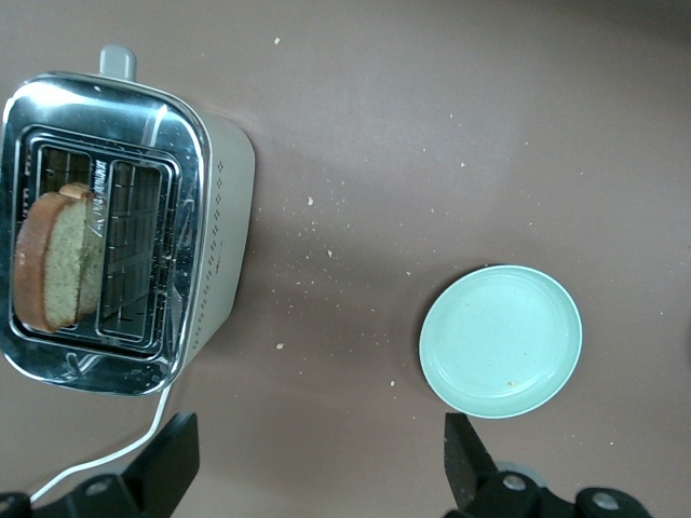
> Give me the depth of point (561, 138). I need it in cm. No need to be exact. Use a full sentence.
Relative to the camera, point (561, 138) sits at a depth of 48 cm.
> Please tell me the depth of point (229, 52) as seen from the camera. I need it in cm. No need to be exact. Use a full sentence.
From the viewpoint of this photo, point (229, 52) is 46 cm away.
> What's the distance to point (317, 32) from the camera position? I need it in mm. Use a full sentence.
Point (317, 32) appears at a camera distance of 453 mm.
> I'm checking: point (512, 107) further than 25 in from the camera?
no
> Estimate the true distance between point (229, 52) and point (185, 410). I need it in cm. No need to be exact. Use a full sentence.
Going straight from point (229, 52) to point (185, 410) covers 44 cm.
